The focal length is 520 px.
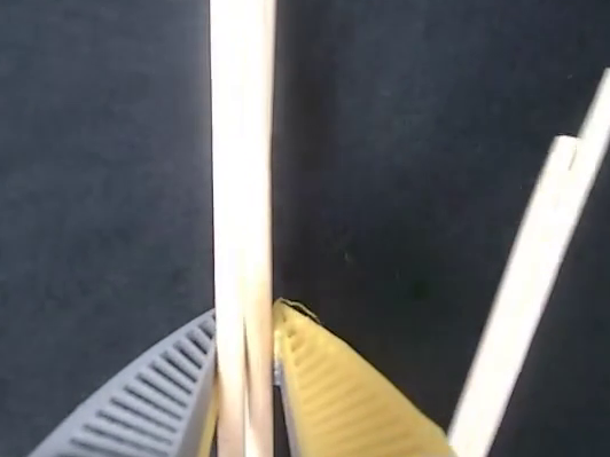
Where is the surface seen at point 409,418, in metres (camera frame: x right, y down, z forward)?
(0.019, 0.034, 0.094)

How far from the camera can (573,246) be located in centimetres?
14.2

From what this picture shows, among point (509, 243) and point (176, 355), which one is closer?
point (176, 355)

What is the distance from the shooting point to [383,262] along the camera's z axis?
141mm

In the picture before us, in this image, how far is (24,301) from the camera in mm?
137

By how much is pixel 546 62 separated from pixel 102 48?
0.349 ft

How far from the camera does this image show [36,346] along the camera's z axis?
14.1cm

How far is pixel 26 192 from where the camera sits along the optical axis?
130mm

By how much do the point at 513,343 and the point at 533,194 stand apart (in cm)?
4.2

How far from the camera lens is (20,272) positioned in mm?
135

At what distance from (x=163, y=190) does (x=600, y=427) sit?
14.4cm

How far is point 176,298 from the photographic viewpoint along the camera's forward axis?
13.9cm

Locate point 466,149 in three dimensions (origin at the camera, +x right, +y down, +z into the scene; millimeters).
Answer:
(41, -20, 134)

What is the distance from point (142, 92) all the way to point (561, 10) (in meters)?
0.10

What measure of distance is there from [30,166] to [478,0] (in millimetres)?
116

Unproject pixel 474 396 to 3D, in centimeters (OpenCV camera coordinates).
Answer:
(4.9, 4.9, 15.2)

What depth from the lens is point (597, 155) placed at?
0.14 metres

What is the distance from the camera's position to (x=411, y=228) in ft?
0.46

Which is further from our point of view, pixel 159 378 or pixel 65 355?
pixel 65 355

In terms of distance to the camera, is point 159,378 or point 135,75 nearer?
point 159,378

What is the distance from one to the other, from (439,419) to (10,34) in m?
0.15
